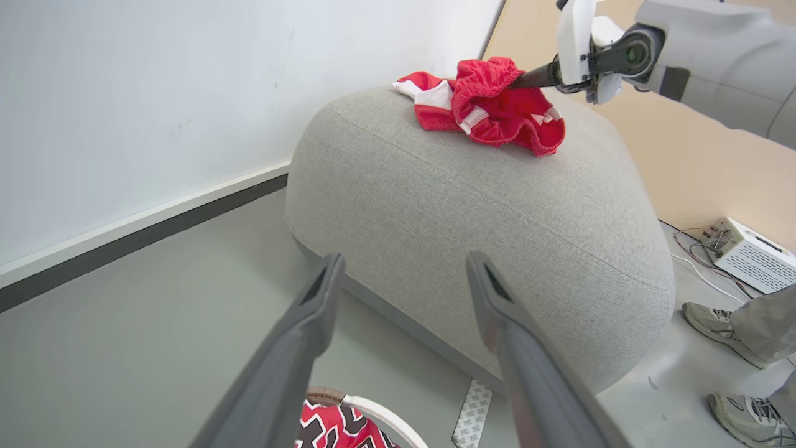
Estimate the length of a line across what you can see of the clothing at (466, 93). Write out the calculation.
Real size ≈ 23.9 cm
Opposite edges: (402, 77), (561, 118)
Size in the image = √((561 − 402)² + (118 − 77)²) = 164 px
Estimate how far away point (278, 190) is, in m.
0.766
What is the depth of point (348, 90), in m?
0.798
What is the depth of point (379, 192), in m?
0.396
